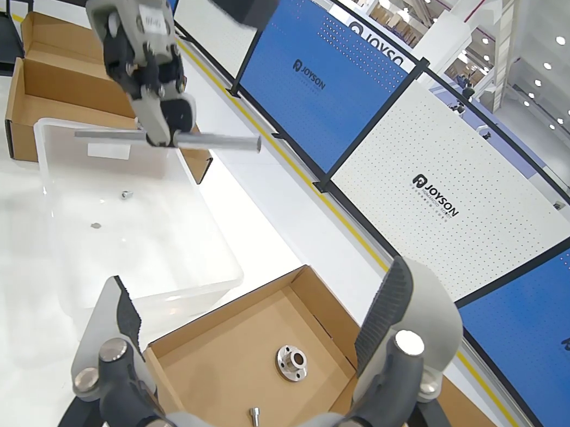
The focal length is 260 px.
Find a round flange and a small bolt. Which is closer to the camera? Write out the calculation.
Round flange: pixel (292, 361), depth ≈ 37.3 cm
Small bolt: pixel (255, 415), depth ≈ 31.2 cm
Compare the depths: 31.2 < 37.3
Closer: small bolt
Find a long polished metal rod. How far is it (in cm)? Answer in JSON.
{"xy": [208, 139], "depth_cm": 26.1}
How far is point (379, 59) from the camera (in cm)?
111.5
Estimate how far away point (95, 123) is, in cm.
53.9
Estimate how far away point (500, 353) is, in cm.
140.0
